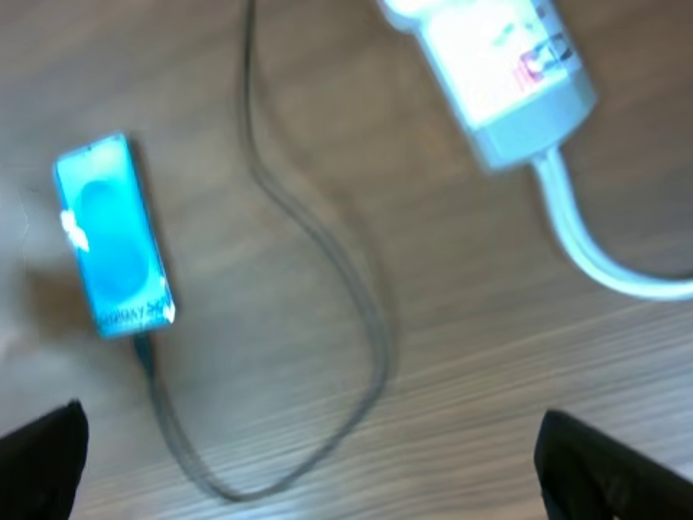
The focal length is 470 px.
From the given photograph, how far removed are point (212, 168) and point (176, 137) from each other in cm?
3.7

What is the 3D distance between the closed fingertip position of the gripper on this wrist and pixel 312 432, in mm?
264

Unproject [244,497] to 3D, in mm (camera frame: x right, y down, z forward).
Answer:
(-79, 183, 354)

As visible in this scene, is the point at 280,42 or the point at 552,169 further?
the point at 280,42

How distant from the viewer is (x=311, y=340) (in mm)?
336

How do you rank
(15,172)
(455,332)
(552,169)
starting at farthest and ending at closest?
(15,172) → (455,332) → (552,169)

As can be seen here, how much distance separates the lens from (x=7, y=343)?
372 millimetres

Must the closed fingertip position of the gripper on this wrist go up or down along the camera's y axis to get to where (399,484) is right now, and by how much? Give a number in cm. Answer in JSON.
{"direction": "down", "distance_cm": 12.5}

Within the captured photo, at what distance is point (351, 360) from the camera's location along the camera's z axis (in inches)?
13.13

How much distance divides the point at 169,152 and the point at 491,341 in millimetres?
265

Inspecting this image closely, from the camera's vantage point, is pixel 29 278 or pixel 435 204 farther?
pixel 29 278

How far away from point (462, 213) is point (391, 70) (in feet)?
0.348

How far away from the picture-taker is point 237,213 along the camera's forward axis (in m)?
0.336

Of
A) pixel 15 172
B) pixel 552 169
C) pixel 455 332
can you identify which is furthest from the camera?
pixel 15 172

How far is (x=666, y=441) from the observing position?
0.311 metres

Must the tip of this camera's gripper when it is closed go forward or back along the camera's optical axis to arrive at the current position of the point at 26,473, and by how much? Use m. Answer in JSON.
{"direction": "back", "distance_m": 0.023}

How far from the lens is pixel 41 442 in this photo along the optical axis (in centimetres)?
7.5

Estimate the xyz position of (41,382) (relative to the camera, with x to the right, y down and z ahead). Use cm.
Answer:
(-25.5, 10.2, 37.0)

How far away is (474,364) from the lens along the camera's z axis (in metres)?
0.322

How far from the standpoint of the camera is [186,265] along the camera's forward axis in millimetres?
345

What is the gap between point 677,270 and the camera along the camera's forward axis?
0.302 m

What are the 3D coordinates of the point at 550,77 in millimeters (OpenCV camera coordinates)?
(117, -106, 278)

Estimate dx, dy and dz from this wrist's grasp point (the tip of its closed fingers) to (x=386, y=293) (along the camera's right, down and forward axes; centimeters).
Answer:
(3.4, -1.1, 23.2)

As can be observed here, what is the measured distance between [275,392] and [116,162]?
208 mm

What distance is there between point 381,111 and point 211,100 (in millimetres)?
123

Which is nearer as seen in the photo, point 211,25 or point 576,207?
point 576,207

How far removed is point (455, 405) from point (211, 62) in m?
0.296
